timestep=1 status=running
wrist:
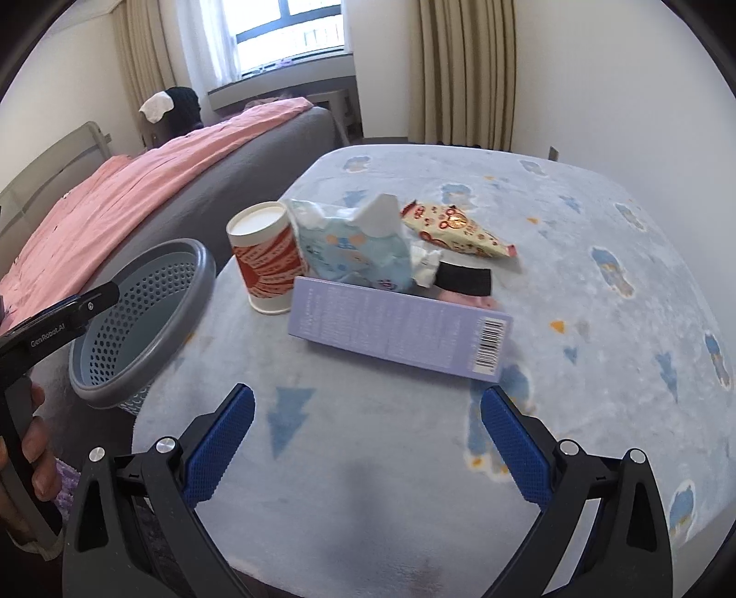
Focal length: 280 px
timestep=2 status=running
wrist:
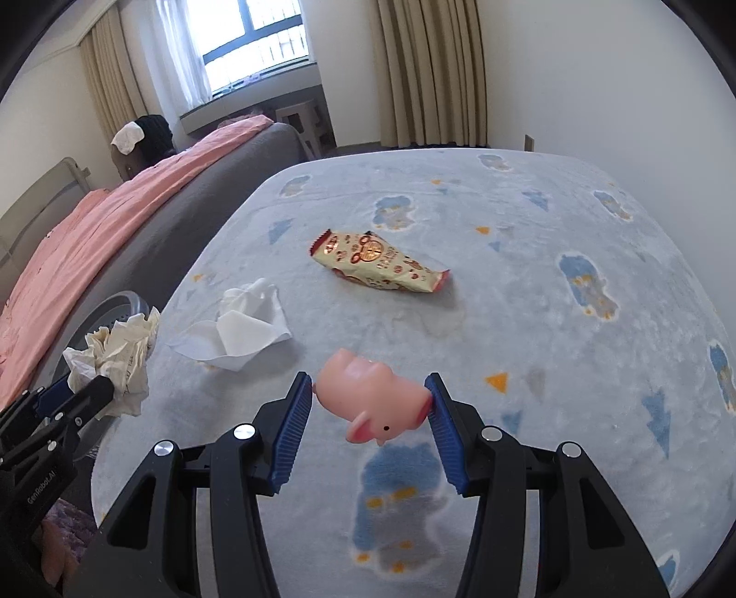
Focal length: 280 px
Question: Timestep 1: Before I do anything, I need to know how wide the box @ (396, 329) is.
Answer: That'd be about 1.7 in.

